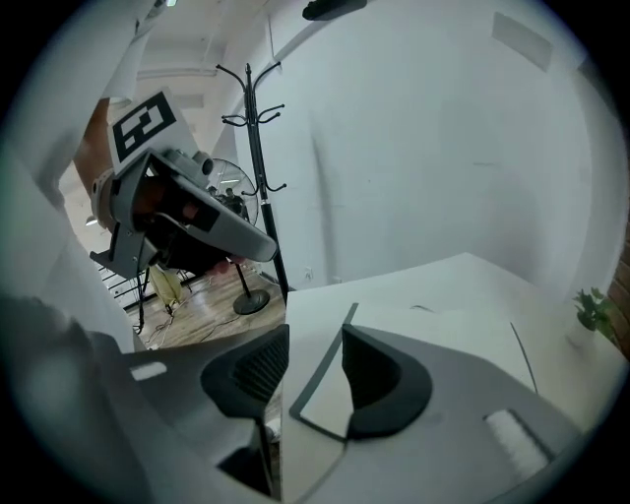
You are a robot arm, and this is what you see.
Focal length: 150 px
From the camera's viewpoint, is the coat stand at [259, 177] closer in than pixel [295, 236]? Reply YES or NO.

YES

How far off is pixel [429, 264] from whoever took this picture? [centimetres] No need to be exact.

Depth: 37cm.

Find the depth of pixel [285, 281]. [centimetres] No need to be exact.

82cm.

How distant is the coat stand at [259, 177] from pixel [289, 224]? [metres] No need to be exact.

Around 0.59m, point to point.

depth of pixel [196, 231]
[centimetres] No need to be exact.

Approximately 9cm.

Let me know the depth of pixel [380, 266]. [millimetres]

755mm, roughly.

